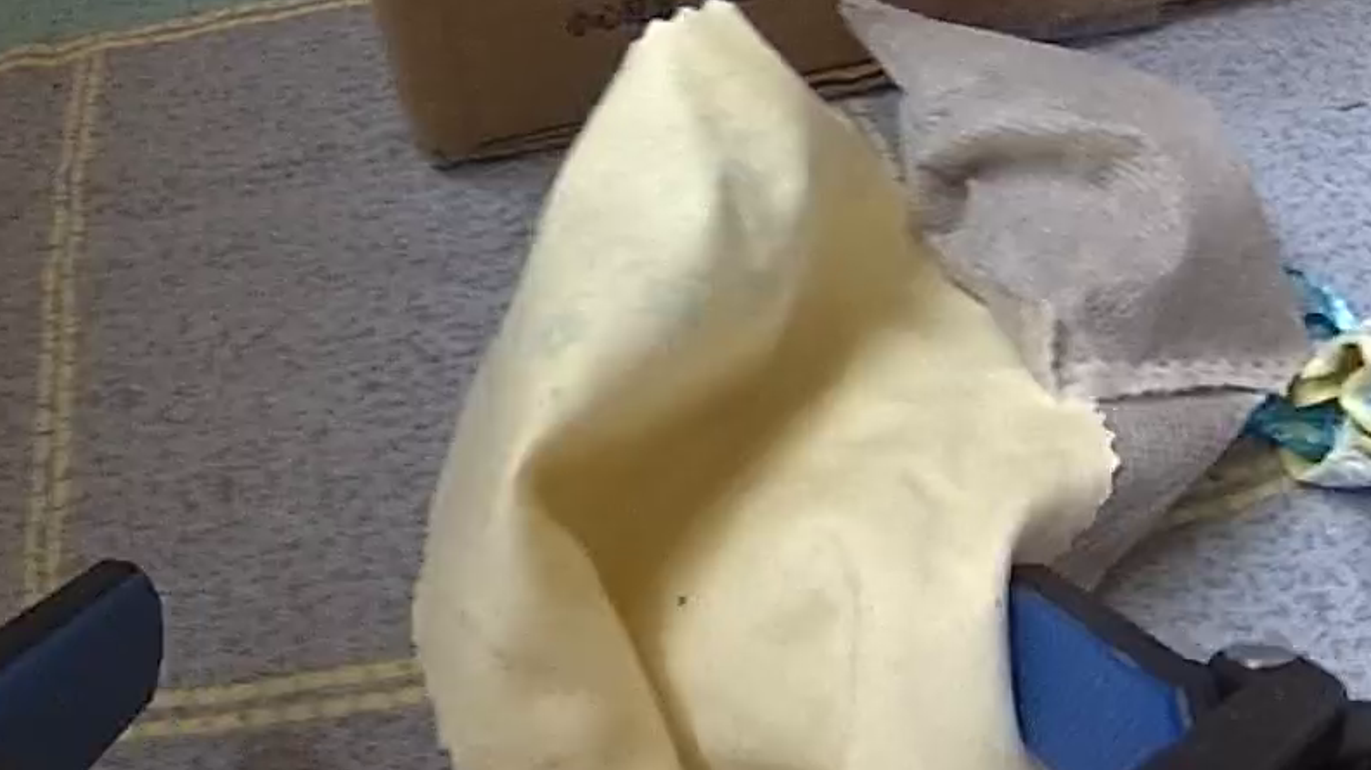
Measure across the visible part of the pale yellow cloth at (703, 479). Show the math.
Actual size ≈ 7.3 cm
Edge pixels: (452, 440), (1069, 537)
Size in the image = sqrt((1069 - 452)^2 + (537 - 440)^2) = 625 px
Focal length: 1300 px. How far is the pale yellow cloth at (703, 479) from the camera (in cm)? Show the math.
Depth = focal length * actual size / size in the image = 1300 * 7.3 / 625 = 15.2 cm
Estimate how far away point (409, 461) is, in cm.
19.3
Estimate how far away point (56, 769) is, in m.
0.105
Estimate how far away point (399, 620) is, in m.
0.176
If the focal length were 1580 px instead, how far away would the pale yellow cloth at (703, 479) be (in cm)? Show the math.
Depth = focal length * actual size / size in the image = 1580 * 7.3 / 625 = 18.5 cm
